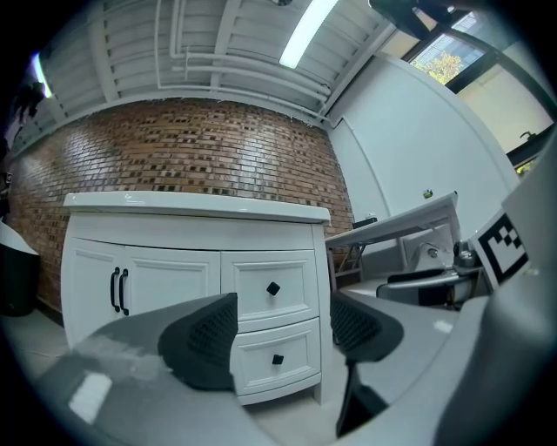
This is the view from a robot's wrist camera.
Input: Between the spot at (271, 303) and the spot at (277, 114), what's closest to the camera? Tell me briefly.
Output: The spot at (271, 303), I think.
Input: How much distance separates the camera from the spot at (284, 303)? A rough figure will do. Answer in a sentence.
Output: I'd estimate 13 inches.
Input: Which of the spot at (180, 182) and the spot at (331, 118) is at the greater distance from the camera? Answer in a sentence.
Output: The farther one is the spot at (331, 118).
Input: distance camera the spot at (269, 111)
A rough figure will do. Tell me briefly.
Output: Maybe 51 inches.
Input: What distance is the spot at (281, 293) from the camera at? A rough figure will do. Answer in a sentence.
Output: Its depth is about 14 inches.
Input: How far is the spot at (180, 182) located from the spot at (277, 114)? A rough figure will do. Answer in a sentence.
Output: I get 53 inches.
